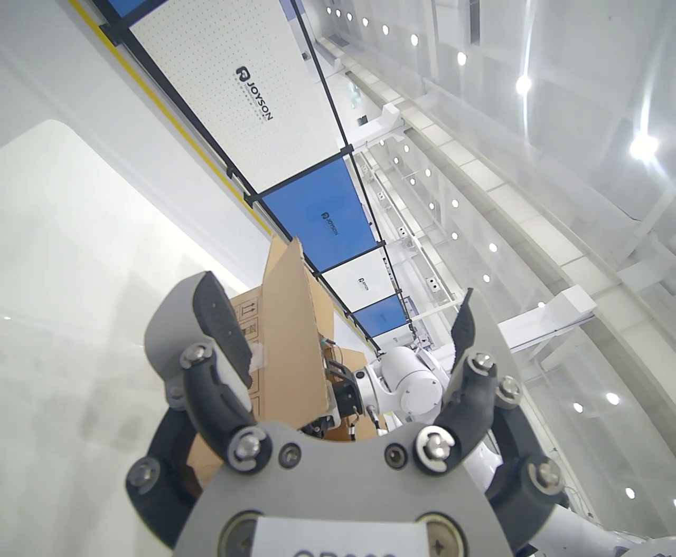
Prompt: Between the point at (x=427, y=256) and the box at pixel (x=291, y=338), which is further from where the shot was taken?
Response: Of the box at pixel (x=291, y=338) and the point at (x=427, y=256), the more distant from the viewpoint is the point at (x=427, y=256).

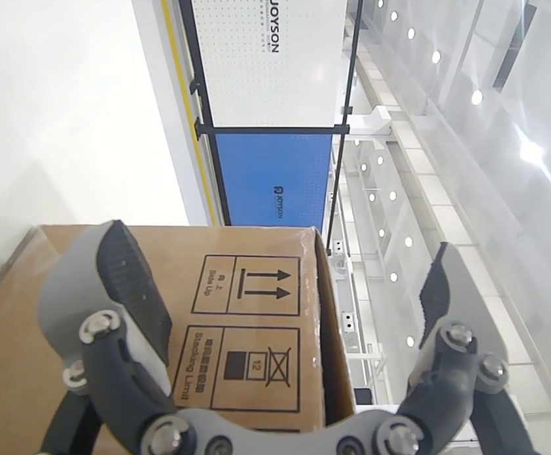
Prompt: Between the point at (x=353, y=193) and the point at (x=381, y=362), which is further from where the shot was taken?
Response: Of the point at (x=381, y=362) and the point at (x=353, y=193), the more distant from the viewpoint is the point at (x=353, y=193).

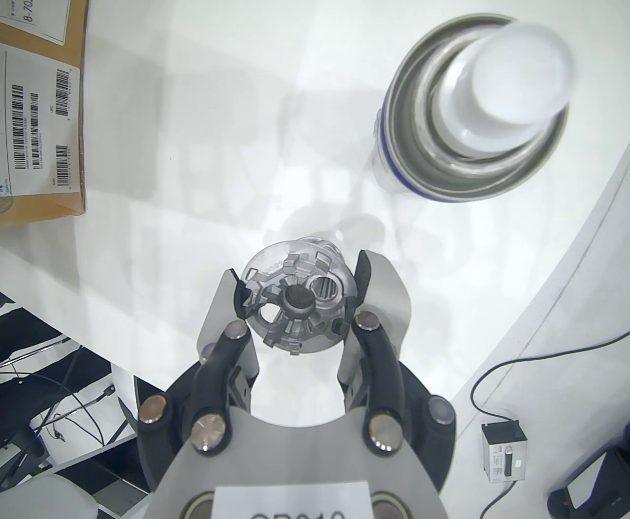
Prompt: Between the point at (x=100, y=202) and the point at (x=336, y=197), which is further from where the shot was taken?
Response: Of the point at (x=336, y=197) and the point at (x=100, y=202), the more distant from the viewpoint is the point at (x=100, y=202).

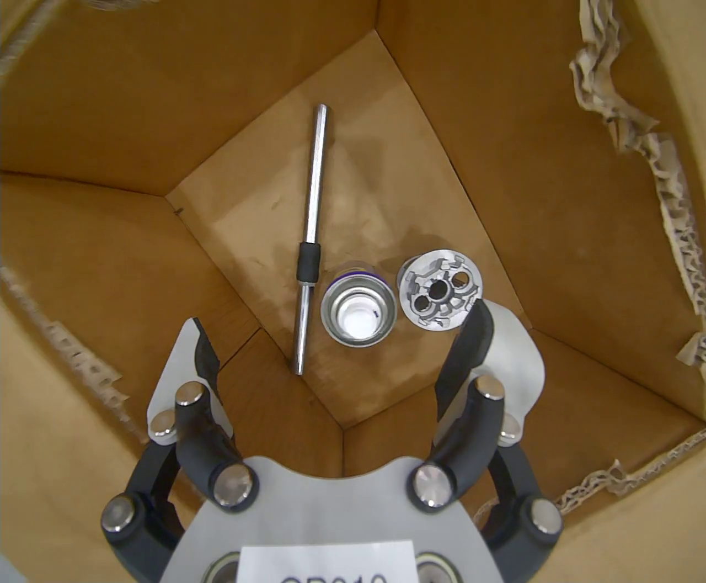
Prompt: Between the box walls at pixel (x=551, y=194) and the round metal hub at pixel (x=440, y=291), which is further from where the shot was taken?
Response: Of the round metal hub at pixel (x=440, y=291) and the box walls at pixel (x=551, y=194), the more distant from the viewpoint is the round metal hub.

